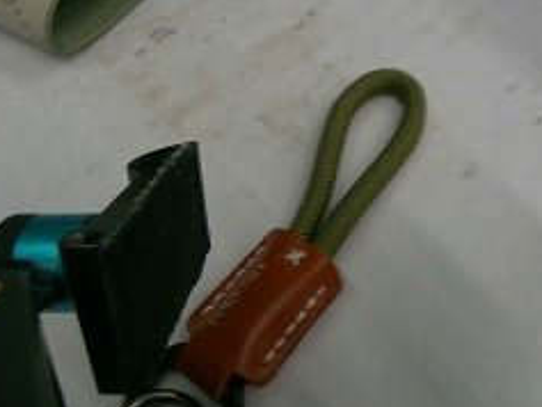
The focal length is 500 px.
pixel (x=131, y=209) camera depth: 3.2 in
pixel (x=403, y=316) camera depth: 4.7 in
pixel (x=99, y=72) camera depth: 6.5 in
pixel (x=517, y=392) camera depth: 4.3 in
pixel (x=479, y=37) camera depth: 6.4 in
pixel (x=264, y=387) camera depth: 4.5 in
